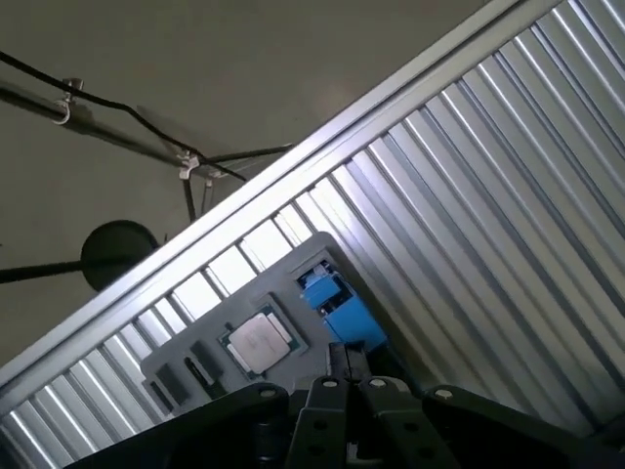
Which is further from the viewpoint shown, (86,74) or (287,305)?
(86,74)

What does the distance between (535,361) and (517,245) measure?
4.15 inches

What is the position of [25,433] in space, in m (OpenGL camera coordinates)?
(-0.259, -0.175, -0.346)

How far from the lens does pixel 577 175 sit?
1.125 ft

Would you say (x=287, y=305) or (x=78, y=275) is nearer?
(x=287, y=305)

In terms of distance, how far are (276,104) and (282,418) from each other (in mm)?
1152

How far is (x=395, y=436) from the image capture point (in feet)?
0.283

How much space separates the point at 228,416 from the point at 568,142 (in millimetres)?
375

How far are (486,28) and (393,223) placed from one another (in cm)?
19.3

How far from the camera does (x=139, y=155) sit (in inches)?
45.94

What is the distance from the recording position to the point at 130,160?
1.168 m

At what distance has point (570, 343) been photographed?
34.3 cm

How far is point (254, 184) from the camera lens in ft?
1.133

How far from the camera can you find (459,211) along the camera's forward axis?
34.7 centimetres

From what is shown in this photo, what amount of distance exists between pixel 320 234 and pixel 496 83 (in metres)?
0.209

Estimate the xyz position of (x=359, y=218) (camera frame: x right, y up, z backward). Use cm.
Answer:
(4.3, 1.9, -34.9)

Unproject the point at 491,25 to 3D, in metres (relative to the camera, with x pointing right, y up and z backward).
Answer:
(0.161, 0.192, -0.342)

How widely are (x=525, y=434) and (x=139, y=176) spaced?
1241 mm

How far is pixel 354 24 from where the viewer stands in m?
1.163

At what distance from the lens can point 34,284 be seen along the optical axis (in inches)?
46.01

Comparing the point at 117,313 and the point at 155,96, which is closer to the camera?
the point at 117,313
